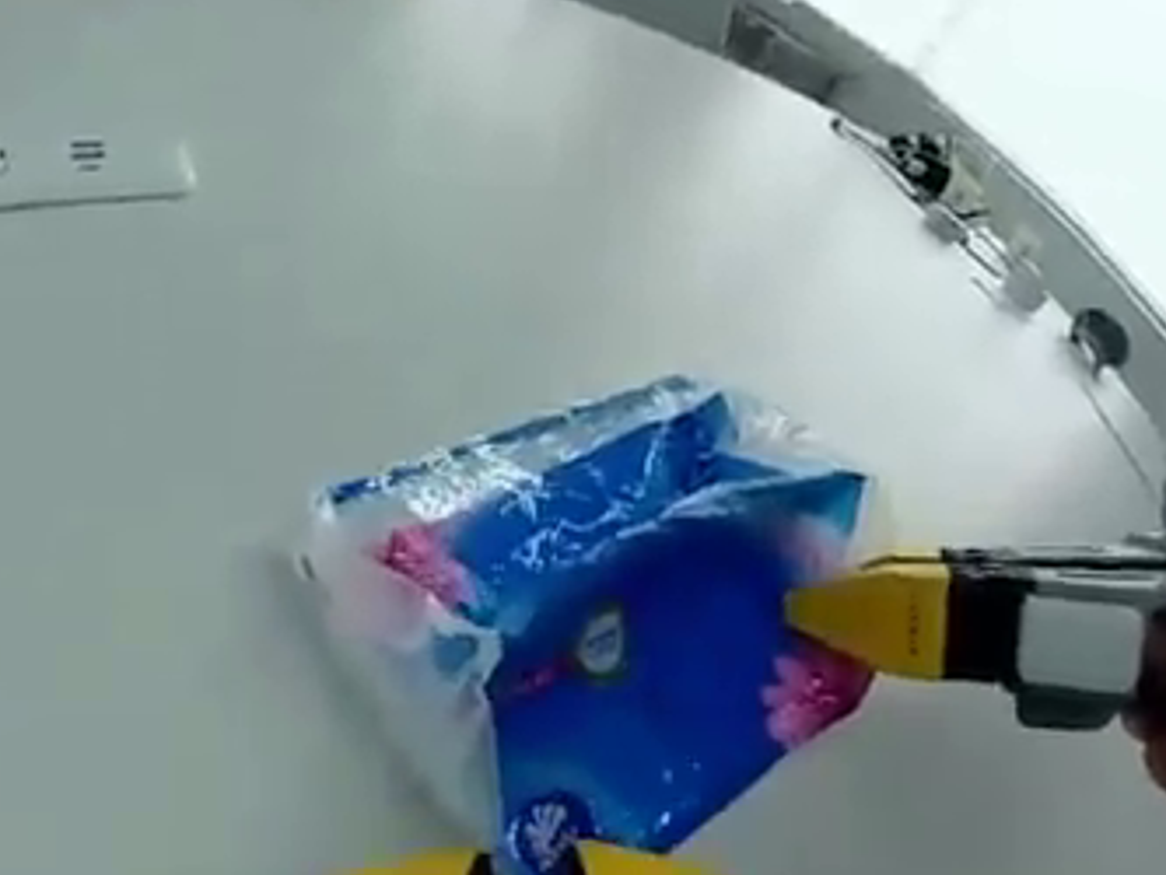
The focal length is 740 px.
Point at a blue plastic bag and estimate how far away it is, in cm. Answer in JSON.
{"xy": [554, 593], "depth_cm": 14.7}
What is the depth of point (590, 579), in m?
0.16
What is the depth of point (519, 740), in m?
0.14
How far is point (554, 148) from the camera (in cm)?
38.2
